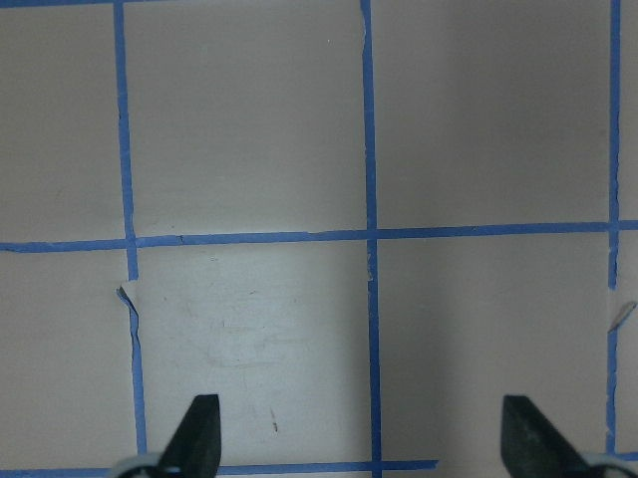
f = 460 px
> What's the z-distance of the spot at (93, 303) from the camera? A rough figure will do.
469 mm
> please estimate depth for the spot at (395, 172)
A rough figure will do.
460 mm
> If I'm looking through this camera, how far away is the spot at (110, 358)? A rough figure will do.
473 mm
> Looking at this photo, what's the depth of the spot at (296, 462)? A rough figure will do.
480 mm
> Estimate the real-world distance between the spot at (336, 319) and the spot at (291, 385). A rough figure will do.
83 mm
